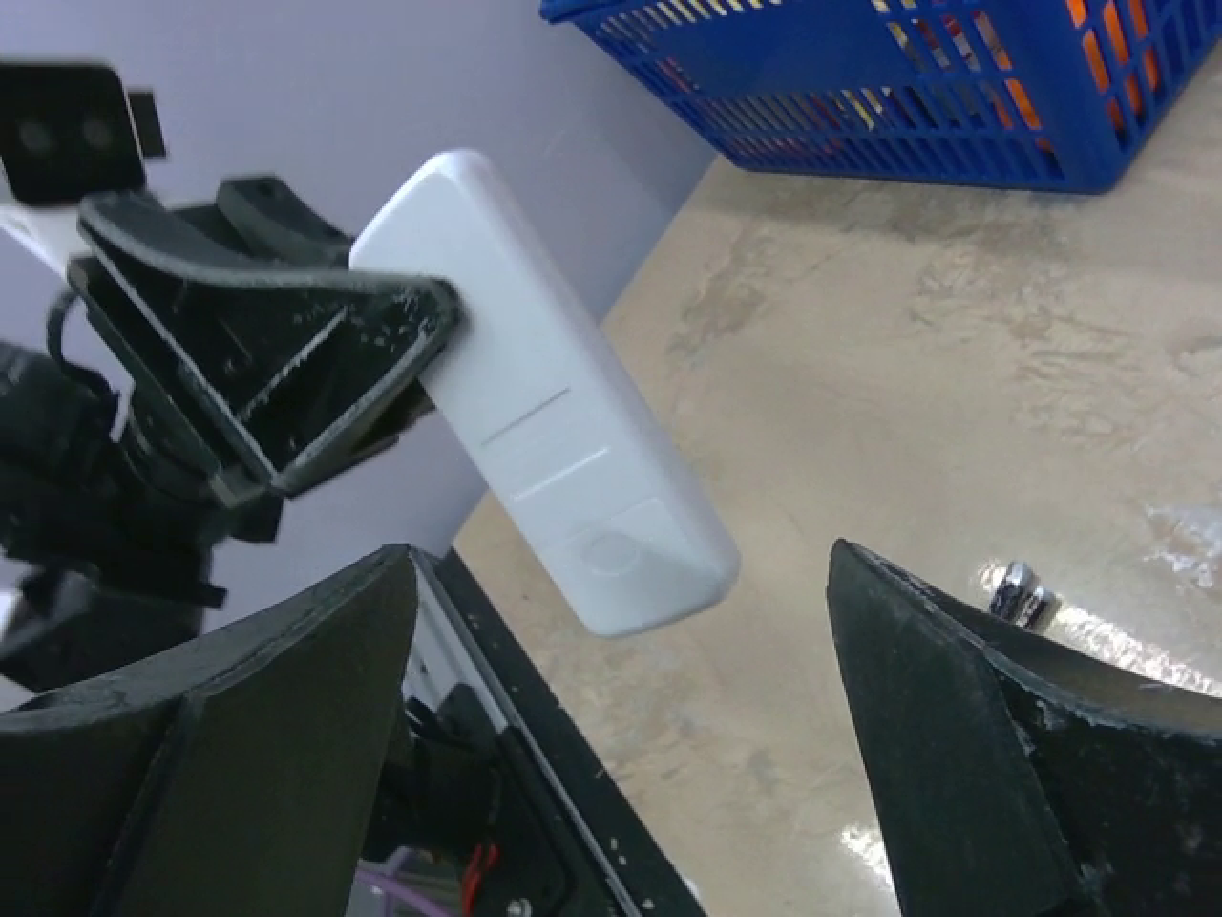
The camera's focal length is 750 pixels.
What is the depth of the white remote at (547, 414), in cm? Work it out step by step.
Physical size ≈ 12.9 cm
Edge pixels: (400, 189), (681, 617)
Size in the image = √((681 - 400)² + (617 - 189)²) = 512 px
Depth = focal length × physical size / size in the image = 750 × 12.9 / 512 = 18.9 cm
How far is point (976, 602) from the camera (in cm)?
34.1
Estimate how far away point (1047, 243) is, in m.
0.402
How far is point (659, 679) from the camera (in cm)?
45.0
